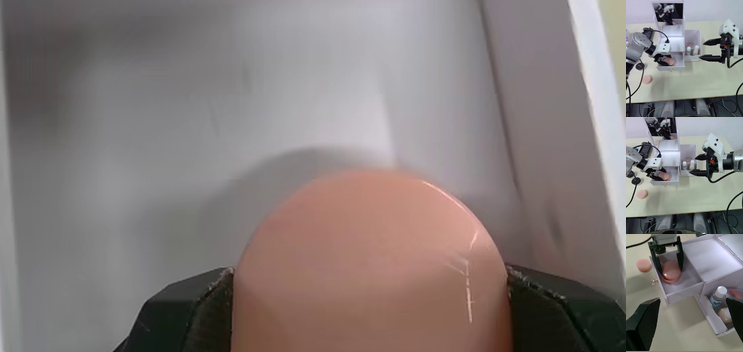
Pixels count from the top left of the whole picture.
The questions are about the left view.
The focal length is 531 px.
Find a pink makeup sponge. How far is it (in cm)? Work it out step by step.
Pixel: (370, 326)
Opposite edges: (233, 327), (510, 327)
Apparent size = 510 - 233 = 277 px
Physical size ~ 4.6 cm
Depth = focal length * physical size / apparent size = 531 * 4.6 / 277 = 8.8 cm
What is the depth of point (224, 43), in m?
0.116
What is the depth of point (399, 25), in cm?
11.7
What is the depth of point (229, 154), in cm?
11.3
